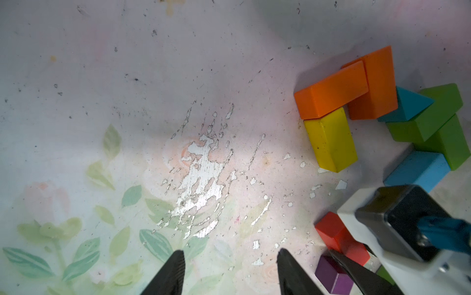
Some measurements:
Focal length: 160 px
The forward distance from the fingertips along the approach axis to the purple cube at (331, 278) is 5.5 cm.
The gap between the jaw tips and the yellow brick at (330, 140) is about 13.9 cm.
The off-center distance of the red brick at (336, 234) from the gripper centerline is 12.1 cm right.
